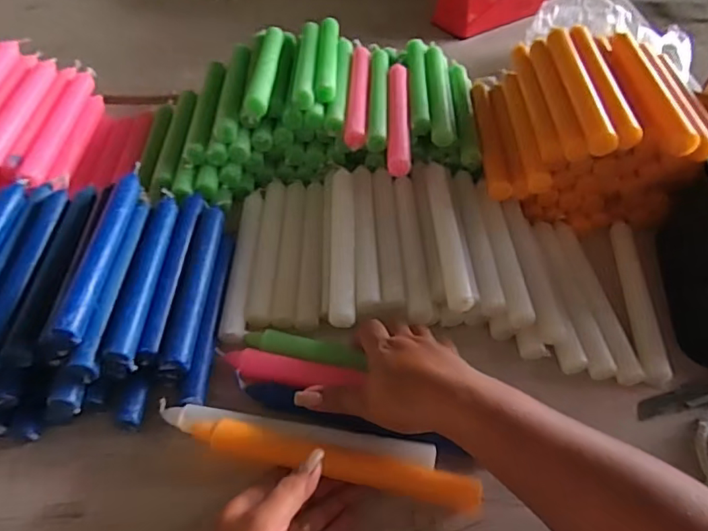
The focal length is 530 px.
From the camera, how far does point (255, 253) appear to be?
53.0cm

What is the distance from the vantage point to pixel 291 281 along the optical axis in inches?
19.88

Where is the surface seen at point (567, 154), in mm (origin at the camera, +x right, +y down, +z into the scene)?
(201, -102, 505)

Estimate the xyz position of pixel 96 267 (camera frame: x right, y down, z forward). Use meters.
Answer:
(-0.217, 0.004, 0.448)

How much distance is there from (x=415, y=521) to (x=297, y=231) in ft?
1.007

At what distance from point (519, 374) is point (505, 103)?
34.3 centimetres

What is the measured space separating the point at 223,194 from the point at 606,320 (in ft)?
1.354

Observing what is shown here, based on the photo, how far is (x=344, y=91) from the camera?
0.626 metres

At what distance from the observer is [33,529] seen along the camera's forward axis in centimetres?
36.6

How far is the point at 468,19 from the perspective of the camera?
90.8 cm

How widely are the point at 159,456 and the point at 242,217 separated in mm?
265

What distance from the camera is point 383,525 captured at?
14.24 inches

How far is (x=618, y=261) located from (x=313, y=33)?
0.461m

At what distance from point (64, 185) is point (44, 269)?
0.133 meters

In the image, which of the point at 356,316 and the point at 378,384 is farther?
the point at 356,316

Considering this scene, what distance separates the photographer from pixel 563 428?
1.029 ft

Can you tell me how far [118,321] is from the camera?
0.426m

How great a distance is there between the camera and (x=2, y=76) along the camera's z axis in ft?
2.029

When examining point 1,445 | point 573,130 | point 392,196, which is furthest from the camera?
point 392,196

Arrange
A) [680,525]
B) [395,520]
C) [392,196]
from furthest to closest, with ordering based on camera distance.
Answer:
[392,196] > [395,520] > [680,525]

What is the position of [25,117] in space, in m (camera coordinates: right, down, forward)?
(-0.358, -0.158, 0.598)

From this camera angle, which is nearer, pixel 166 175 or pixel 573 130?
pixel 573 130
